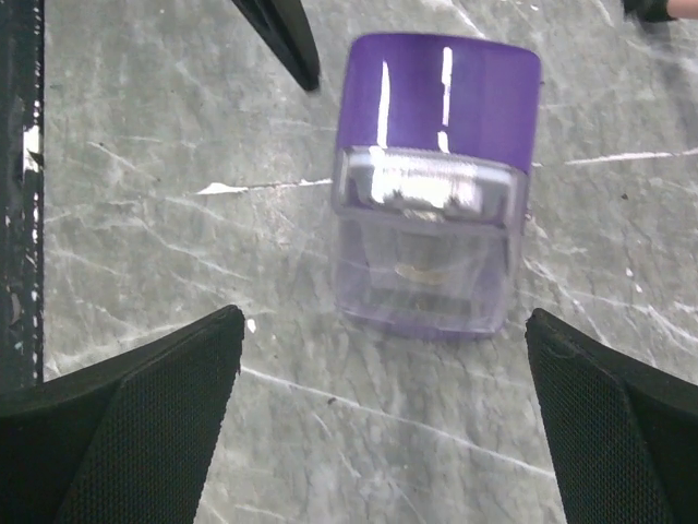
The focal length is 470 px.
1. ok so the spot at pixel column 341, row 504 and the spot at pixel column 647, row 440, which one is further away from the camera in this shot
The spot at pixel column 341, row 504
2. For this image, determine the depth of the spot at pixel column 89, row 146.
32.3 centimetres
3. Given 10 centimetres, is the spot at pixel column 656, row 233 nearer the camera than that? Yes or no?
No
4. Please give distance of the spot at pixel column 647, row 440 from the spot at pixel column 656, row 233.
23.4 centimetres
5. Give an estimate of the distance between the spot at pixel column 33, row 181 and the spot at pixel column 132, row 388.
28.9 centimetres
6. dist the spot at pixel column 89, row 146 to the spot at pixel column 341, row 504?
27.4 centimetres
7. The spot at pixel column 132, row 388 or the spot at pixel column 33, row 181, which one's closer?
The spot at pixel column 132, row 388
